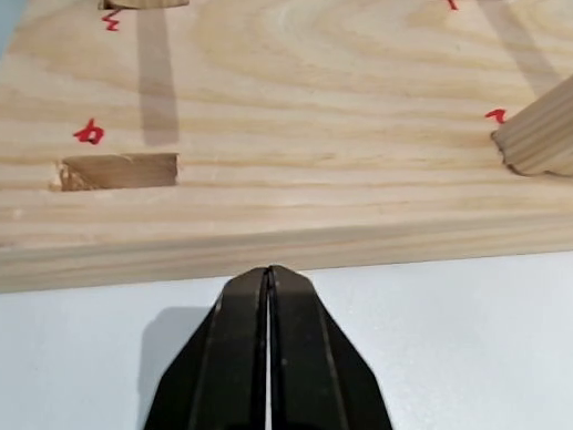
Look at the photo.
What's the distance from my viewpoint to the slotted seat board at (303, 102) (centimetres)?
I'd say 13.6 centimetres.
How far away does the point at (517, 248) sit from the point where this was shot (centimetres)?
It's 13.4 centimetres away.
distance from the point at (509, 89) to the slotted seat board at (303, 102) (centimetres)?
8.4 centimetres or so.
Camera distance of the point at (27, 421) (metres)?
It's 0.093 metres away.
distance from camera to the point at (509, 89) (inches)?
About 5.8 inches.
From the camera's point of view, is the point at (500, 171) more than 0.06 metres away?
Yep.
